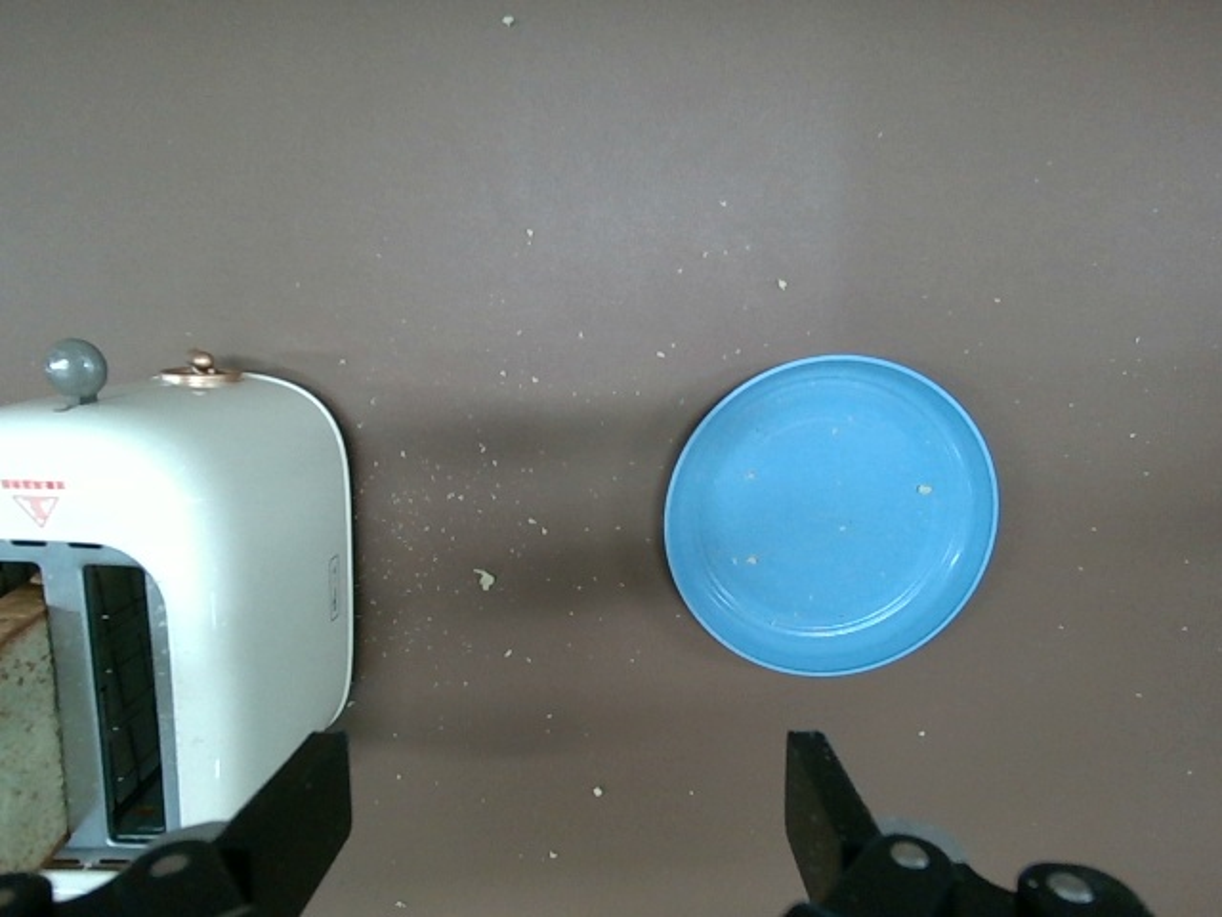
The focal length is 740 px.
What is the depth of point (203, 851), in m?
0.11
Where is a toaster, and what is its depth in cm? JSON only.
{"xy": [176, 505], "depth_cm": 29.1}
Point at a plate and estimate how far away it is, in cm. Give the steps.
Position in the image: (833, 491)
Edge pixels: (665, 515), (997, 515)
Span in the image = 997 - 665 = 332 px
Actual span ≈ 20.0 cm
Distance = focal length * actual span / span in the image = 740 * 20.0 / 332 = 44.6 cm
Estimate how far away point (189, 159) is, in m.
0.41
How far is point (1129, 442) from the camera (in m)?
0.46
